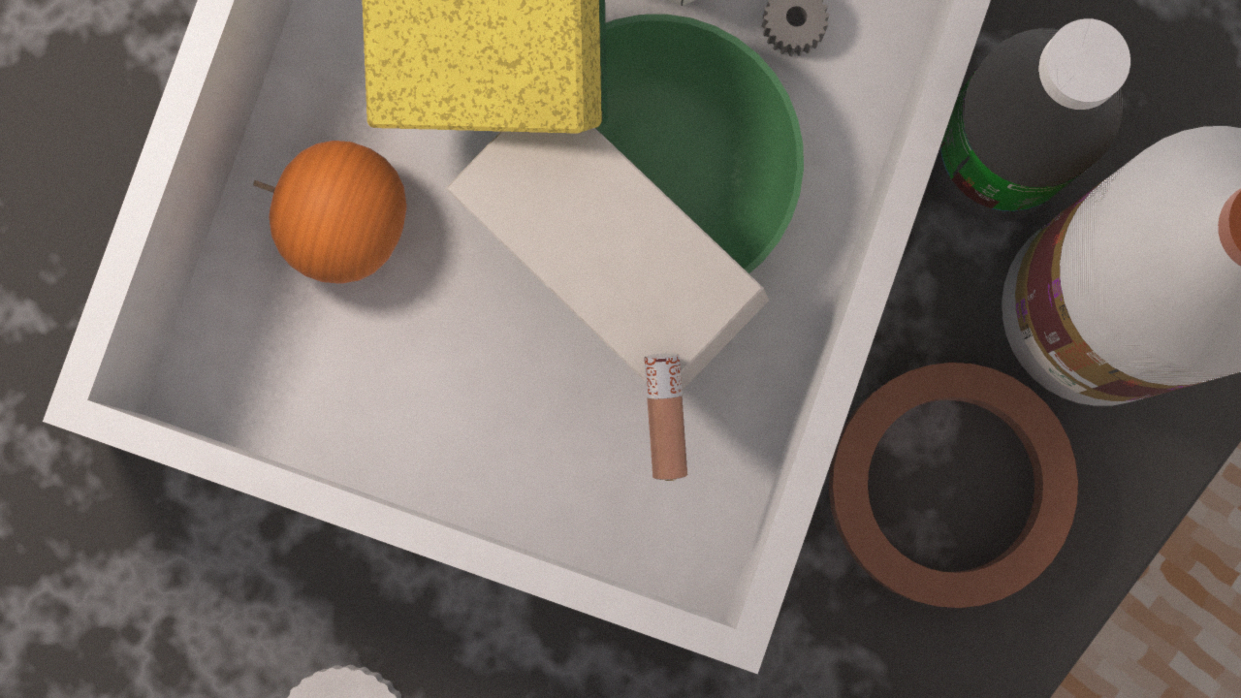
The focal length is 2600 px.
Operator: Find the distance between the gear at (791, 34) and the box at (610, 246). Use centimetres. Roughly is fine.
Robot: 14
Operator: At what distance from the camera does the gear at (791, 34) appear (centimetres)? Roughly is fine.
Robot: 114
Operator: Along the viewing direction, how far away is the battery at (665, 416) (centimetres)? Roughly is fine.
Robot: 105
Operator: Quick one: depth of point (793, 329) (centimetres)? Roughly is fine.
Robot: 115
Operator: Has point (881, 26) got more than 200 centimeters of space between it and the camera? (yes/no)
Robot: No.
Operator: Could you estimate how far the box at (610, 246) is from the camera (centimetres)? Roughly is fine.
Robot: 107
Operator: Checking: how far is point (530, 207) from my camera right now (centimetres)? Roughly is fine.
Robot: 108
